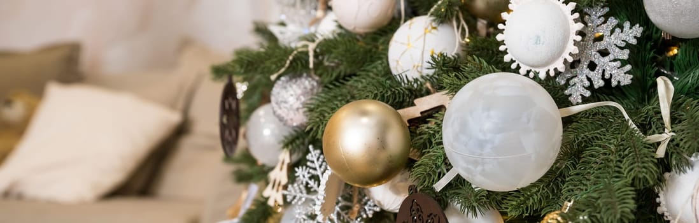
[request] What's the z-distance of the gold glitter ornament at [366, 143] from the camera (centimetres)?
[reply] 61.7 cm
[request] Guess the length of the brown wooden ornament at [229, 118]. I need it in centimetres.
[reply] 8.4 cm
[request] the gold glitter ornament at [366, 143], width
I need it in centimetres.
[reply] 6.6 cm
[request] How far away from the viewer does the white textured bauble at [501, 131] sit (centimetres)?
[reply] 54.0 cm
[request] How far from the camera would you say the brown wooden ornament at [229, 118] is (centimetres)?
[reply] 85.6 cm
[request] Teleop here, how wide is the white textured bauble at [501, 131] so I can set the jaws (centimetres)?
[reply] 8.0 cm
